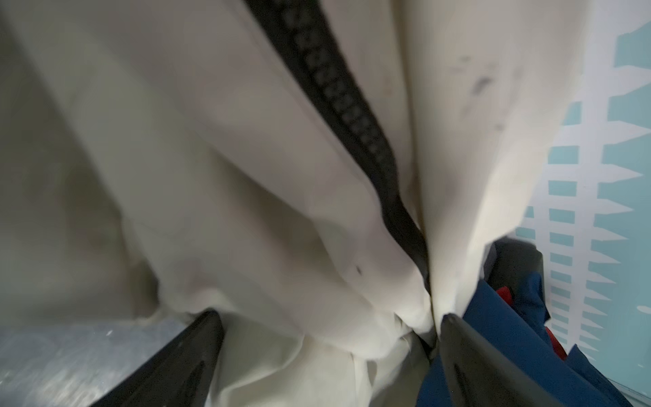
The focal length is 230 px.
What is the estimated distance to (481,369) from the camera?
69 mm

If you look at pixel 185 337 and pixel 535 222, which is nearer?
pixel 185 337

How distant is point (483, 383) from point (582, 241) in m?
0.51

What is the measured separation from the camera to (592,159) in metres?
0.30

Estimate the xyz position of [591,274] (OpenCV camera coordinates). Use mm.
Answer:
(494, 136, 427)

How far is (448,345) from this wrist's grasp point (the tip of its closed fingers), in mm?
47

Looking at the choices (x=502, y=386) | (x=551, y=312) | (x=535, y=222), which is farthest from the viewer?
(x=551, y=312)

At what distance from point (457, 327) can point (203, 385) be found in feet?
0.31

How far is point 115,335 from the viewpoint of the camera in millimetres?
107

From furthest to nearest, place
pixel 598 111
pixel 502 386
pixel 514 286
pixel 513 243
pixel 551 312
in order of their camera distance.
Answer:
pixel 551 312 → pixel 513 243 → pixel 514 286 → pixel 598 111 → pixel 502 386

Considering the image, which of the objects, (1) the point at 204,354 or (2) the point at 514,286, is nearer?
(1) the point at 204,354

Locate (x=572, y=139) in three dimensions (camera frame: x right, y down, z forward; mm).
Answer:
(316, -71, 295)

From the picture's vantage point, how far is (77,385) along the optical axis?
3.98 inches

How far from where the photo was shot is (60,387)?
9.8cm

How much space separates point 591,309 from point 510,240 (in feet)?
0.74

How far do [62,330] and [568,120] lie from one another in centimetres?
47.4

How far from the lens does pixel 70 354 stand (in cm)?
9.8

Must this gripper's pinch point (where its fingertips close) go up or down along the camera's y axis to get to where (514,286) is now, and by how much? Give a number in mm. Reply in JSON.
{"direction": "down", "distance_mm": 90}

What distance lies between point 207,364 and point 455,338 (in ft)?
0.30

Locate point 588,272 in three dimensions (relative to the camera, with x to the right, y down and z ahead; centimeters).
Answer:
(49.0, 13.4, 42.9)

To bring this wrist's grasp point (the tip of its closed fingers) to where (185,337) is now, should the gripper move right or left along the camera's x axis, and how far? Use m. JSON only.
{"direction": "left", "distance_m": 0.049}

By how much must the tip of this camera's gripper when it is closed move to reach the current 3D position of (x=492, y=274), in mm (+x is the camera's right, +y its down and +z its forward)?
(317, 90, 346)

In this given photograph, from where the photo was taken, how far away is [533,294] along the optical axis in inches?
14.35

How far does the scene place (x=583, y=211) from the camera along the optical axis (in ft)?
1.16

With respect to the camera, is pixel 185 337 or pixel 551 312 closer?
pixel 185 337

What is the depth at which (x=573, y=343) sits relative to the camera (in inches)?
23.89

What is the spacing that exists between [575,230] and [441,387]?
0.38 meters
